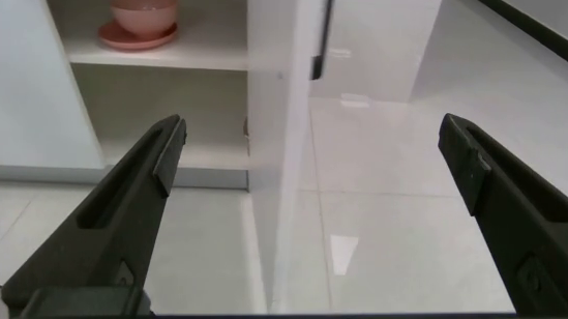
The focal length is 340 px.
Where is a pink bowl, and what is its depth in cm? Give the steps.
Position in the image: (139, 18)
Edge pixels: (114, 14), (176, 14)
Size in pixels = 176 - 114 = 62 px
Real size ≈ 12.6 cm
Depth = focal length · real size / size in pixels = 340 · 12.6 / 62 = 69.1 cm
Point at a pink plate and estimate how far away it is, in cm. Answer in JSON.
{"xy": [116, 37], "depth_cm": 73.7}
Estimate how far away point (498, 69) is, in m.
1.694
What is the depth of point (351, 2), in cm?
119.7
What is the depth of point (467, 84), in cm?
156.7
